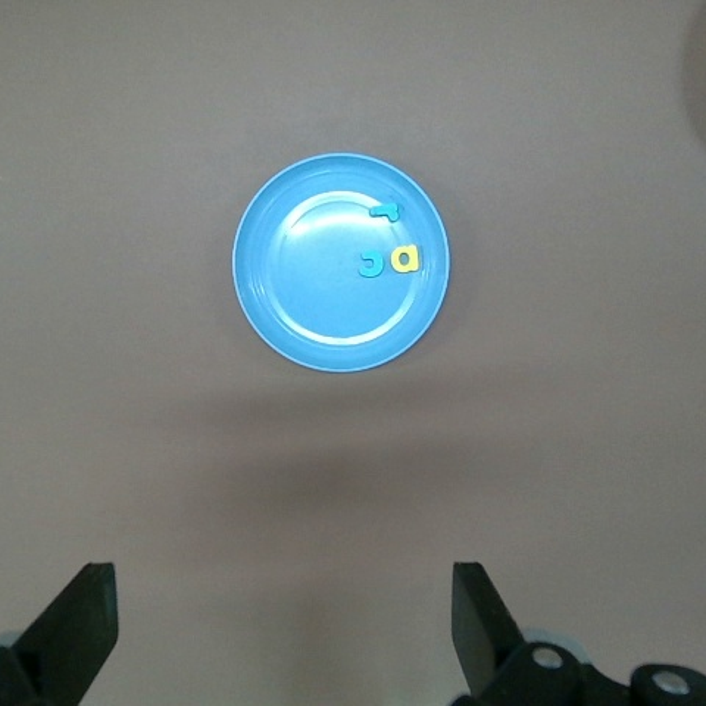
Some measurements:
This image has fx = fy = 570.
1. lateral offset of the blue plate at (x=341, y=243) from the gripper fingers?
Maybe 1.1 inches to the right.
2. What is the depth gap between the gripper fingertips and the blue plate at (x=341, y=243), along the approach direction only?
Estimated 15.2 inches.
